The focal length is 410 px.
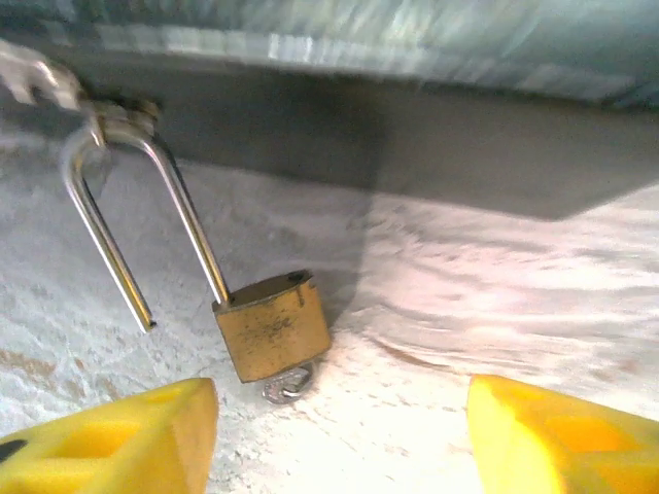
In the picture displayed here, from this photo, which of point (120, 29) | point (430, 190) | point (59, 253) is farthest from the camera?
point (59, 253)

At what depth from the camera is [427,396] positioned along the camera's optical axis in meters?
0.13

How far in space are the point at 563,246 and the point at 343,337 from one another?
0.07 meters

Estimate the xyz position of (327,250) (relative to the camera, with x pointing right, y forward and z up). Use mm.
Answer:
(-2, 135, -1)

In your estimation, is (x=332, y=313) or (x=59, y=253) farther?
(x=59, y=253)

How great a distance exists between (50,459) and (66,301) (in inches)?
4.43

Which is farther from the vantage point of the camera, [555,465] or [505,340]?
[505,340]

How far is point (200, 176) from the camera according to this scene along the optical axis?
147mm

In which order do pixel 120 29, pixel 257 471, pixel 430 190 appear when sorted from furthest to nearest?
pixel 257 471 > pixel 430 190 > pixel 120 29

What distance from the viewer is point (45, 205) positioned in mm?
159

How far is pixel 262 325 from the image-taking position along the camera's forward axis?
11.4 centimetres

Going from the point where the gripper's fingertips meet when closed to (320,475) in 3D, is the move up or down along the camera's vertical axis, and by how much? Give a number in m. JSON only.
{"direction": "down", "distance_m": 0.039}

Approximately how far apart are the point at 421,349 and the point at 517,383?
0.04m

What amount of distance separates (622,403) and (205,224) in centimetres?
14.3

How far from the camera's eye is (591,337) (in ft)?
0.39

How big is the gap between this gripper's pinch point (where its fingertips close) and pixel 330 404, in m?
0.04

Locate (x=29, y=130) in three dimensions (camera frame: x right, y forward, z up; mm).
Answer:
(-125, 163, 48)

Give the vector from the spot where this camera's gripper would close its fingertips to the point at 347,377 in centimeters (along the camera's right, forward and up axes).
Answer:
(0.3, 3.8, -0.7)

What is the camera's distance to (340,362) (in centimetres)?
13.2

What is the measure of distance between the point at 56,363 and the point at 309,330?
106mm

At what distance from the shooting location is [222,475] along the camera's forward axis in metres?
0.14

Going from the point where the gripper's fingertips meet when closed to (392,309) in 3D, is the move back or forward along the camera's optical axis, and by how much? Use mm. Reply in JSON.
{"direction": "forward", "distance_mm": 37}

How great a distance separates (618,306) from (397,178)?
7.6 centimetres

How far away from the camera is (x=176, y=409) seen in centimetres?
7.5

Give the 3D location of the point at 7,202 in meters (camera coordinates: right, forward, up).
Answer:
(-0.133, 0.163, 0.019)

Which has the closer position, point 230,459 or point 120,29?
point 120,29

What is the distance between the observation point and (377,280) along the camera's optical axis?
13.1 centimetres
